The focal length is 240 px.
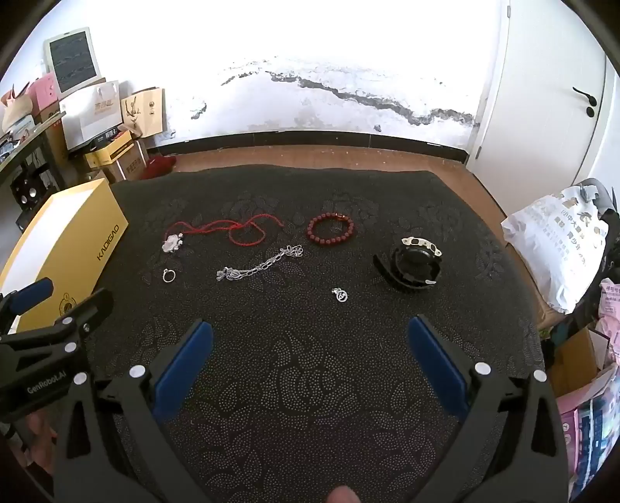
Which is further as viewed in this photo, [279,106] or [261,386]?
[279,106]

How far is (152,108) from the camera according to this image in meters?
1.081

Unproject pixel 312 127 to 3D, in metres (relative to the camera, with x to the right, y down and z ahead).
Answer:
(0.005, -0.841, 1.412)

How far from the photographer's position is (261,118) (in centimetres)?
135.4

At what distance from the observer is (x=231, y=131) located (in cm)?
140.7

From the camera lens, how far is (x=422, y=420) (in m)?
0.171

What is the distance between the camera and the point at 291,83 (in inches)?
46.49

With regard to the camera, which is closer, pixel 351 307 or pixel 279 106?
pixel 351 307

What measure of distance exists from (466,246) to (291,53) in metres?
1.415

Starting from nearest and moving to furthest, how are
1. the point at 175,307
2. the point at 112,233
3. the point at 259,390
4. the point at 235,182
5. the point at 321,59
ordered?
the point at 259,390
the point at 175,307
the point at 112,233
the point at 235,182
the point at 321,59

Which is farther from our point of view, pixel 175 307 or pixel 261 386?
pixel 175 307

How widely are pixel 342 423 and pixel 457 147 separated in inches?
75.56

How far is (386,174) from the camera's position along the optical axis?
44.8cm

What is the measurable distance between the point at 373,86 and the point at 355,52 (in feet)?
0.831

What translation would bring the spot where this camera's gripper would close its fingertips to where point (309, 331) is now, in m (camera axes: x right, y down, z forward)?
(-0.003, 0.045, 0.110)

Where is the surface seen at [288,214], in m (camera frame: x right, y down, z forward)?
(-0.035, -0.060, 0.356)

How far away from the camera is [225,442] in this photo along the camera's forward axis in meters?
0.158

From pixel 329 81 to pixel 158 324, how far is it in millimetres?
1508

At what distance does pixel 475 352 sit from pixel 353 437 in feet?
0.559

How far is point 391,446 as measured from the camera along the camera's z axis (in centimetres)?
15.7

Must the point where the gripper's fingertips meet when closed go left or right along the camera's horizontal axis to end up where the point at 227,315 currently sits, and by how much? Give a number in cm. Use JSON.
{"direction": "left", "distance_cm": 9.4}

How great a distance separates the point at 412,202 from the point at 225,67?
1.439 m

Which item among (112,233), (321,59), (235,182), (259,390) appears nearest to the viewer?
(259,390)

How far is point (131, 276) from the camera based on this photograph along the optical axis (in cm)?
27.5

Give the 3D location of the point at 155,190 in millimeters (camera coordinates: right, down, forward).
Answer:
(-330, -134, 413)

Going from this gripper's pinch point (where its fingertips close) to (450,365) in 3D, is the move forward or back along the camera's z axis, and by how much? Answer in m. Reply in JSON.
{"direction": "back", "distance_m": 0.061}

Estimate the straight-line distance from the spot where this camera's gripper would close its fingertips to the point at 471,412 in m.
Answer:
0.096
